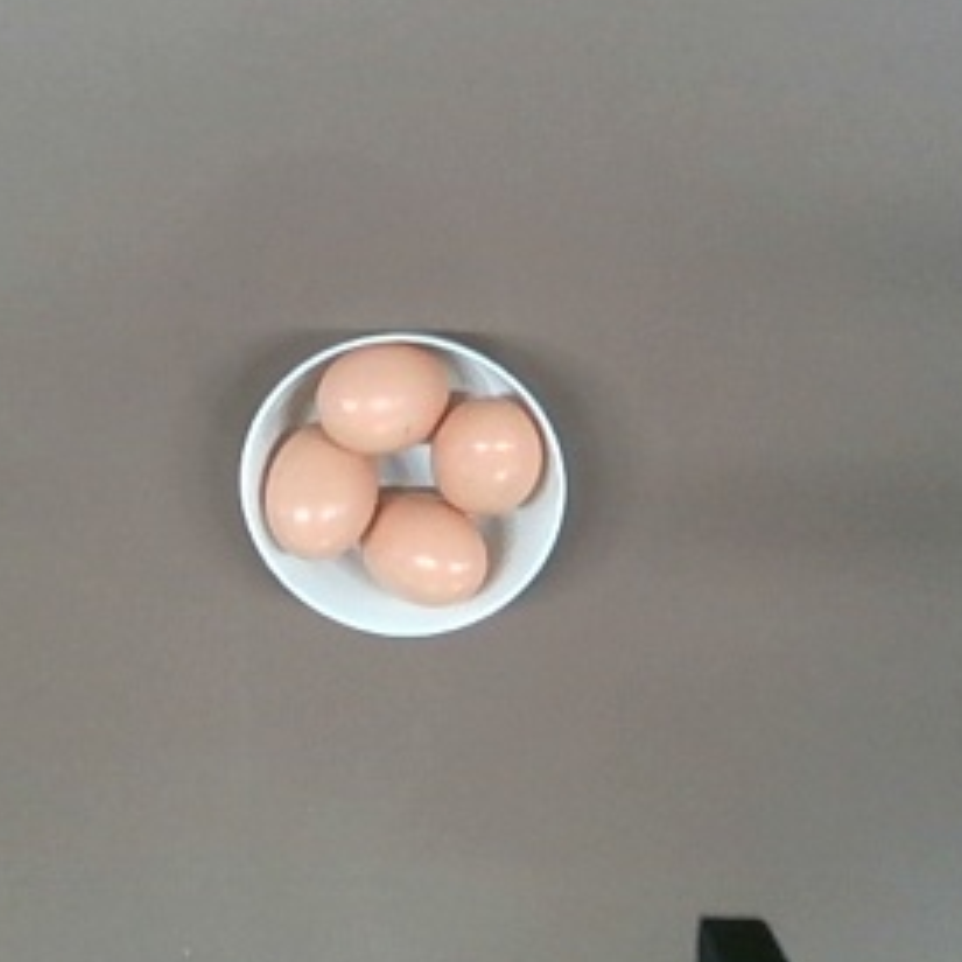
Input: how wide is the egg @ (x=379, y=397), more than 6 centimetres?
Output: No
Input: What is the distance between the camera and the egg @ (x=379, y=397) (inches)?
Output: 18.9 inches
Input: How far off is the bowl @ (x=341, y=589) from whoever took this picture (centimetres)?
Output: 52.0 centimetres
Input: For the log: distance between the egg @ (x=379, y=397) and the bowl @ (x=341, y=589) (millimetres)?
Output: 84 millimetres
